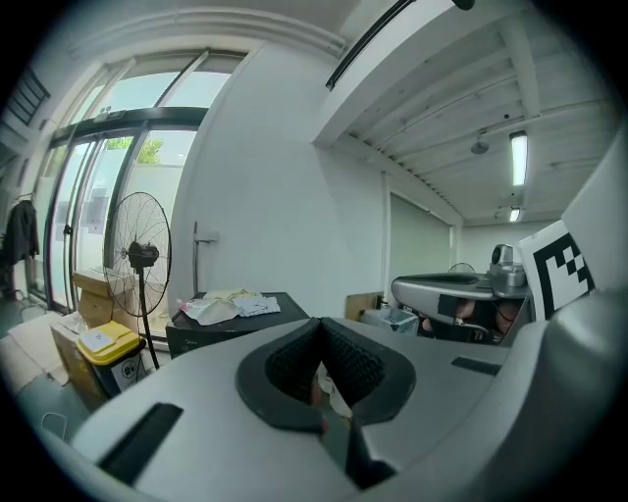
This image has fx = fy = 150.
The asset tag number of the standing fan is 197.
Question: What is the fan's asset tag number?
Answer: 197

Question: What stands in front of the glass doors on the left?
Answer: A pedestal fan

Question: How far into the scene is the machine located at column 201, row 337, counting from the camera? Reply in plain English.
Answer: It's about 0.39 metres away.

Question: How far is the spot at pixel column 197, row 197 from the machine located at column 201, row 337? Reply in plain English.
Answer: Approximately 1.04 metres.

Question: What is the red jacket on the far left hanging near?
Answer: The jacket on the far left is black, not red, and it hangs near the glass doors.

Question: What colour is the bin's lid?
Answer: The bin's lid is yellow.

